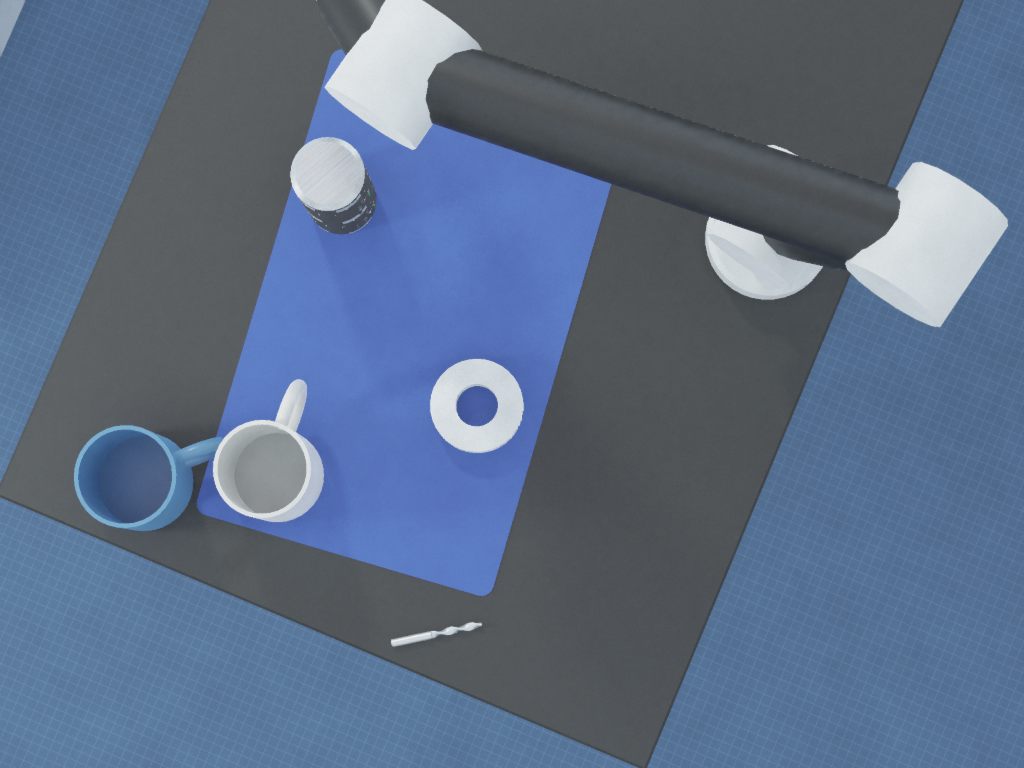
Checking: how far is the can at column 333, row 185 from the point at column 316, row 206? 0.02 m
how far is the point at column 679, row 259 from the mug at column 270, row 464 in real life 0.35 m
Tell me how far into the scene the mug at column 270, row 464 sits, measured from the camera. 2.03 m
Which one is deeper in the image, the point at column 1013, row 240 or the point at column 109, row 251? the point at column 1013, row 240
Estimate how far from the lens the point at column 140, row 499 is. 2.03 m
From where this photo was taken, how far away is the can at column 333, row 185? 1.92 m
